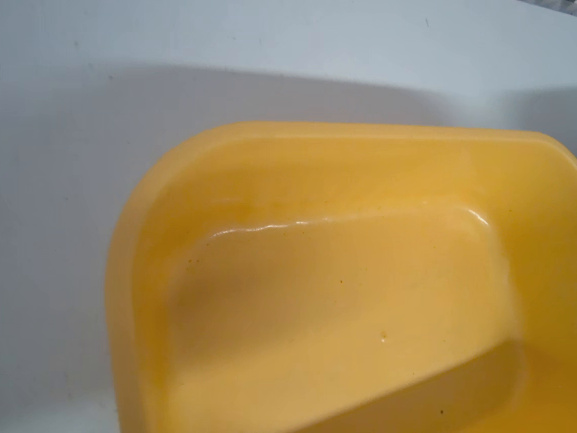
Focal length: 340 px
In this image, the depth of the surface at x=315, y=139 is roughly twelve centimetres.
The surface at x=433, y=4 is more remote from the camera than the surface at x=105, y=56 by eleven centimetres.
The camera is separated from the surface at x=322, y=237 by eighteen centimetres.
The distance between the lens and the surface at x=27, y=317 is thirteen centimetres.
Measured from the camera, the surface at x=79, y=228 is fifteen centimetres away.
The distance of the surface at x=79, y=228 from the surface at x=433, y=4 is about twenty-nine centimetres.
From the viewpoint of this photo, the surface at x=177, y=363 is fourteen centimetres away.
